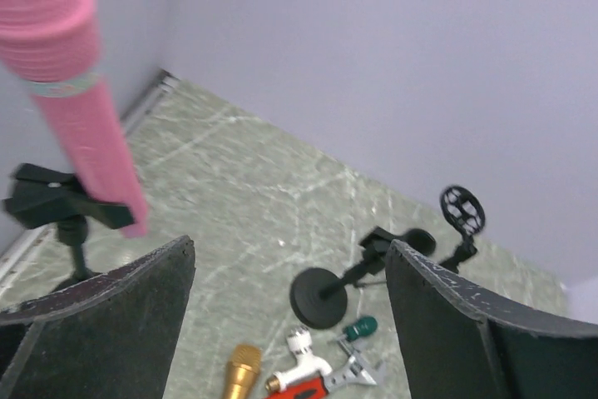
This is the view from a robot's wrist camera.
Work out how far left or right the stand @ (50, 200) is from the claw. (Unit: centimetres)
Left by 16.2 cm
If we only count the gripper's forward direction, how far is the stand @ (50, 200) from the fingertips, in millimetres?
66 mm
